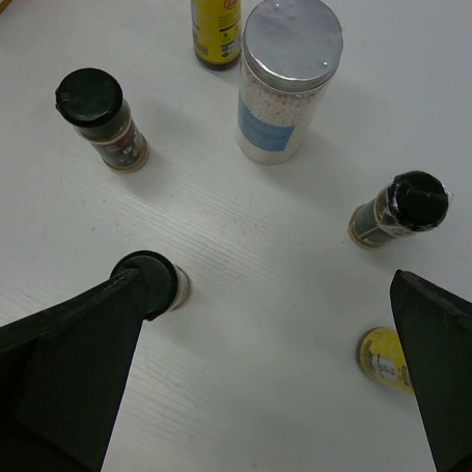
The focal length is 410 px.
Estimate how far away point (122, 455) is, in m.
0.313
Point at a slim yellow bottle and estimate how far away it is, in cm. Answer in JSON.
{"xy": [381, 357], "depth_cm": 29.1}
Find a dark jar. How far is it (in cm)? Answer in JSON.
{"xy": [90, 103], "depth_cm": 25.6}
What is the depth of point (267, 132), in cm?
29.4
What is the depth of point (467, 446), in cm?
9.0
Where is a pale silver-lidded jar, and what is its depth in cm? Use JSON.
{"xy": [292, 38], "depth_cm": 22.7}
